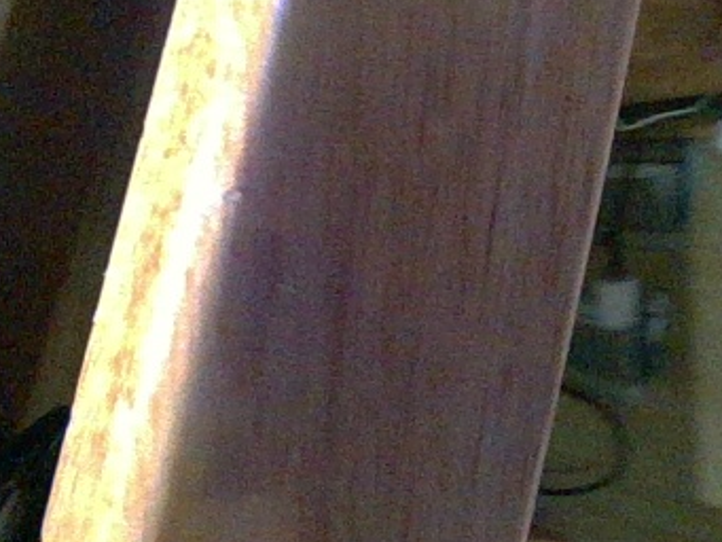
Locate a wooden bar and estimate the distance from the camera (centimetres). (x=380, y=172), 7.1 cm
Distance of pixel (x=219, y=98) from camera < 20 cm? Yes.
Would you say pixel (x=485, y=418) sits under 3 cm away from the camera? No.
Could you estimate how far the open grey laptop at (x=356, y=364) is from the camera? Not in frame.
